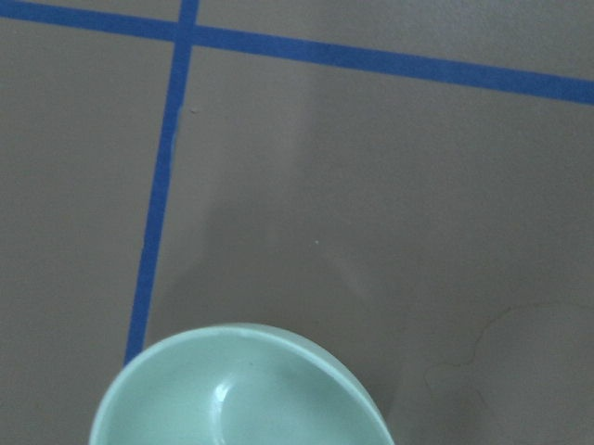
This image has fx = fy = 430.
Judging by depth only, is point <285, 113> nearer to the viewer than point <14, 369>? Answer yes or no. Yes
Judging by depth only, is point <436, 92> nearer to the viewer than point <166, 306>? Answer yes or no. Yes
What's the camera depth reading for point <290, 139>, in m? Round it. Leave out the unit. 0.21
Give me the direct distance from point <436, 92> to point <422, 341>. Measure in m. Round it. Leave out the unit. 0.12
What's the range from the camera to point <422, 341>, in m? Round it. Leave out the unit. 0.21
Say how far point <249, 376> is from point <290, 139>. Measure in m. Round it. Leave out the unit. 0.12
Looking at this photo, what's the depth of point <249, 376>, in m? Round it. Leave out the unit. 0.22
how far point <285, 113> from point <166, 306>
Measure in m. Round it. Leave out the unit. 0.12
